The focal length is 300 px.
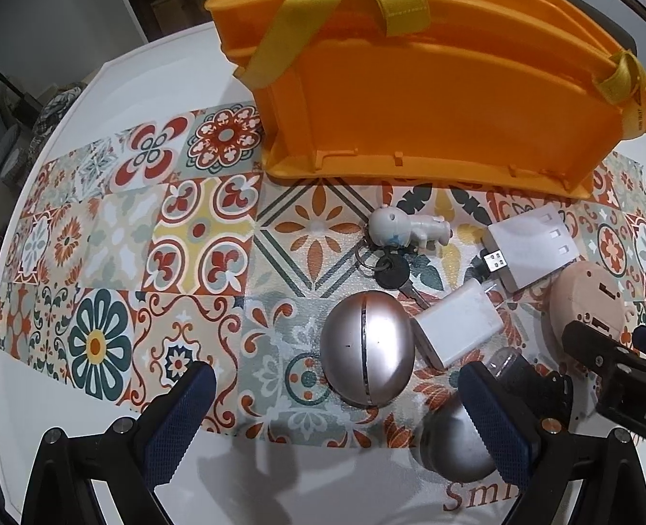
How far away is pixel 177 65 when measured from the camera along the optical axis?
12.72 inches

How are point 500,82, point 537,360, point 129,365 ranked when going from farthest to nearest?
point 129,365 → point 537,360 → point 500,82

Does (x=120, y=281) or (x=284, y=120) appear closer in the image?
(x=284, y=120)

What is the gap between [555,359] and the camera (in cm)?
15.4

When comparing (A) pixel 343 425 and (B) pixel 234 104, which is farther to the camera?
(B) pixel 234 104

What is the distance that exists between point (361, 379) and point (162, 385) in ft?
0.46

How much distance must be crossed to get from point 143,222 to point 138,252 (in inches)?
1.11

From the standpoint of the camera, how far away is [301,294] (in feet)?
0.61

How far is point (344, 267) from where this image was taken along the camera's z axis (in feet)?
0.63

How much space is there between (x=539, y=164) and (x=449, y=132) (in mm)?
91

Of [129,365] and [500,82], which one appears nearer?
[500,82]

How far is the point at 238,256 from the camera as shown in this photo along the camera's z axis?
0.20 m

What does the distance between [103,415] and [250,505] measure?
13.8 cm

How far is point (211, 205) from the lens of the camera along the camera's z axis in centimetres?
22.0

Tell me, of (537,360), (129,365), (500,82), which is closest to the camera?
(500,82)

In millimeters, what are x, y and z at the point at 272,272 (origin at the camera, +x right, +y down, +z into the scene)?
(-34, 6, 195)

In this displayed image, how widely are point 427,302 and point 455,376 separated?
5.1 cm

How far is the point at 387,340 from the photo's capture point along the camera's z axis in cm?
14.6

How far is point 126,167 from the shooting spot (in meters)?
0.25

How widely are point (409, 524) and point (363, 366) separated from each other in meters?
0.12

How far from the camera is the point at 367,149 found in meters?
0.20

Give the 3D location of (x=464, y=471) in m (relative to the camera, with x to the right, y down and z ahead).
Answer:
(0.077, 0.114, 0.118)

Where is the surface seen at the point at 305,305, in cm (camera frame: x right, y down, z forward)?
(-1.1, 2.7, 18.5)
